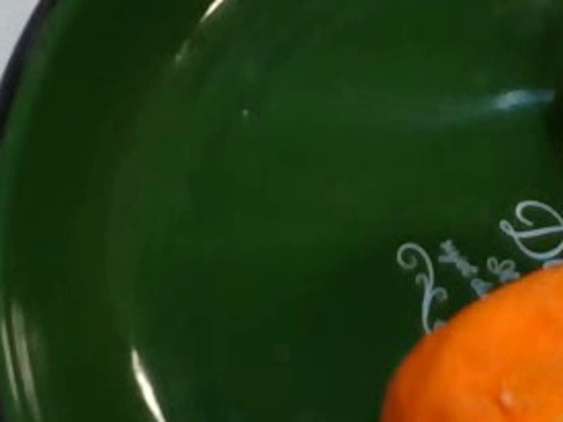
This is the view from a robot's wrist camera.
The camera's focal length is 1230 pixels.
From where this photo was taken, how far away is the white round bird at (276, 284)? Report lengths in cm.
I can't spot any white round bird.

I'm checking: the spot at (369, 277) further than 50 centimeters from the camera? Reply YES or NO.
NO

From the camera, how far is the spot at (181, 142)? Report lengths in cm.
That's 26.4 centimeters.

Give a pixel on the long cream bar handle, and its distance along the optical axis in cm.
I can't see the long cream bar handle here.

